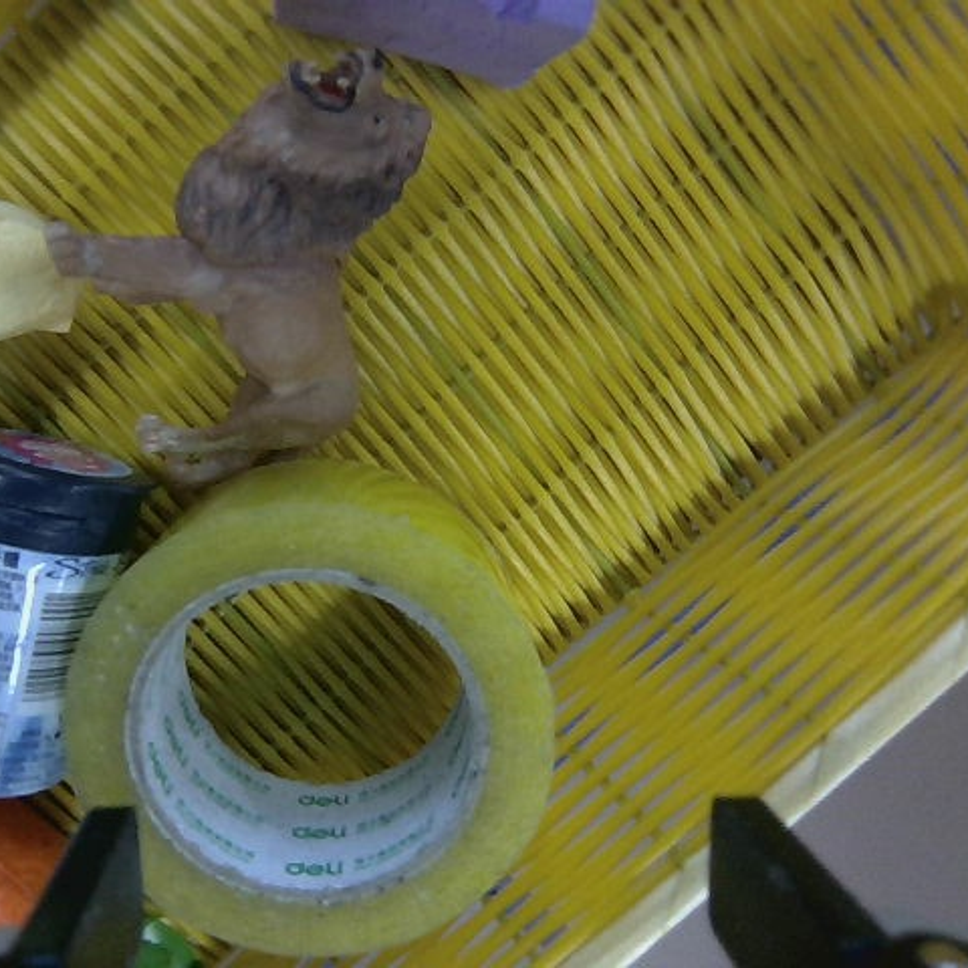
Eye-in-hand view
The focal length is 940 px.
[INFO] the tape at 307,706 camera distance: 26.4 cm.
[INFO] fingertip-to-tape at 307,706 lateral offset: Left by 2.4 cm.
